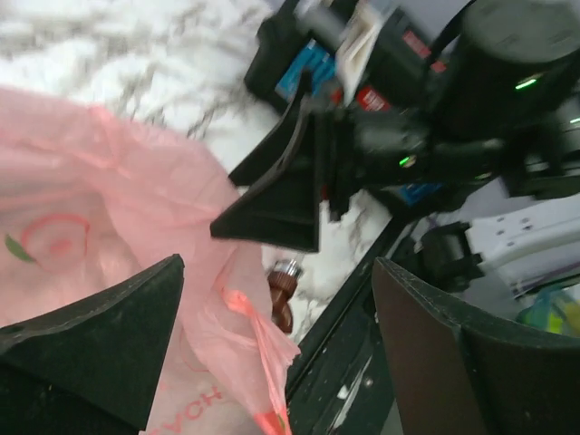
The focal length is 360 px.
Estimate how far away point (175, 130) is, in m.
0.480
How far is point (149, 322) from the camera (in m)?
0.114
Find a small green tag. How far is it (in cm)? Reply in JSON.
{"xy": [14, 248], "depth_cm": 32.5}
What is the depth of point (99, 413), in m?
0.085
